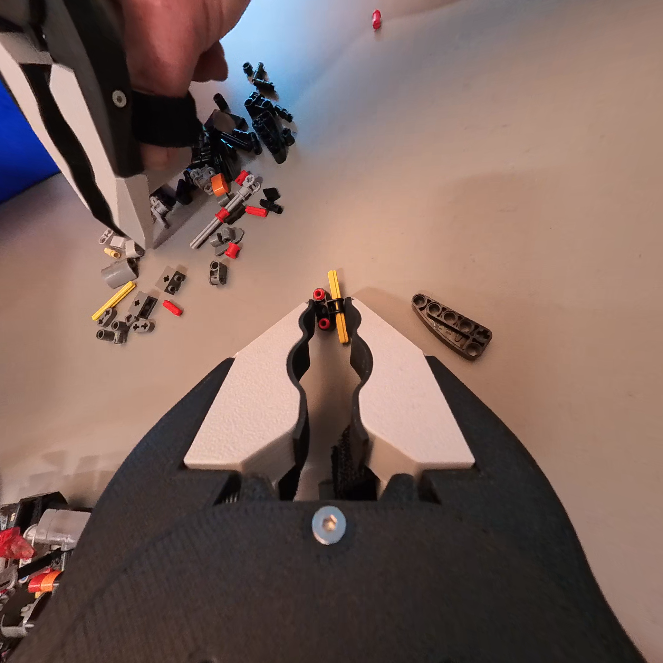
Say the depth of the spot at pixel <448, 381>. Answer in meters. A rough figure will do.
0.08 m.
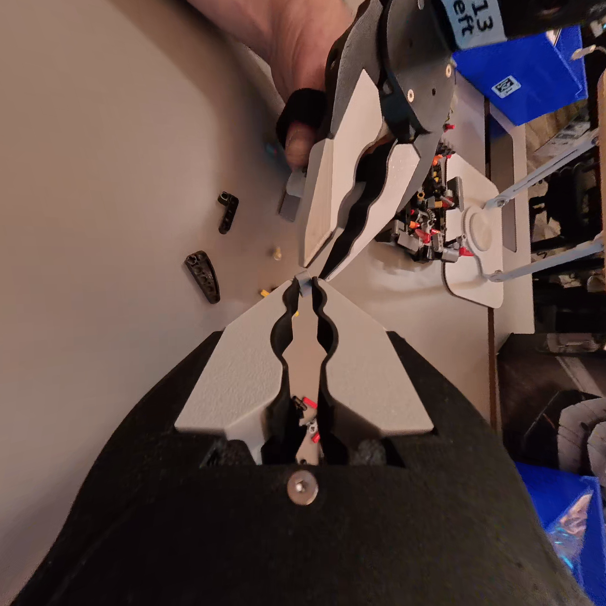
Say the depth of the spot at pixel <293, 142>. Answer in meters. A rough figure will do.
0.17 m.
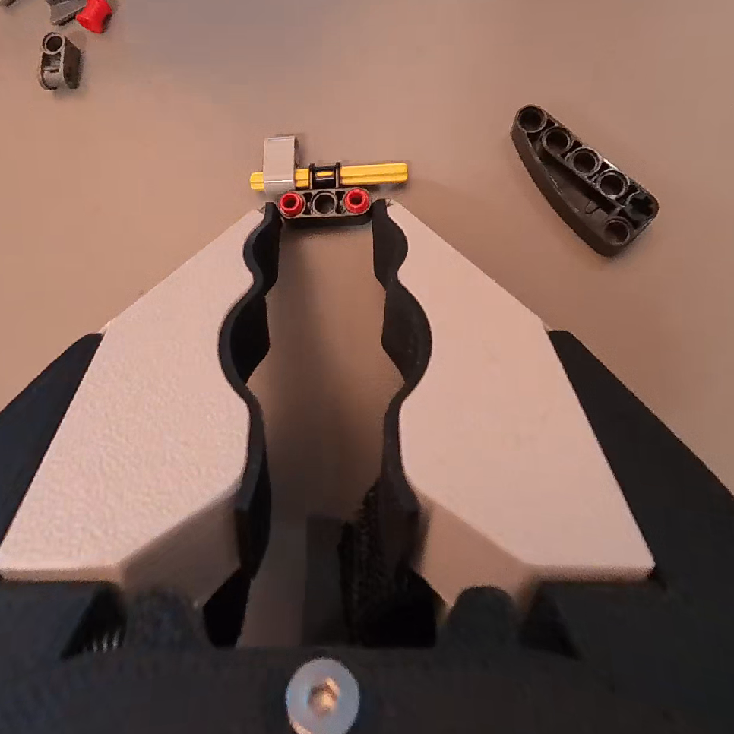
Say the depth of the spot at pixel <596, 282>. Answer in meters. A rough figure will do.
0.15 m.
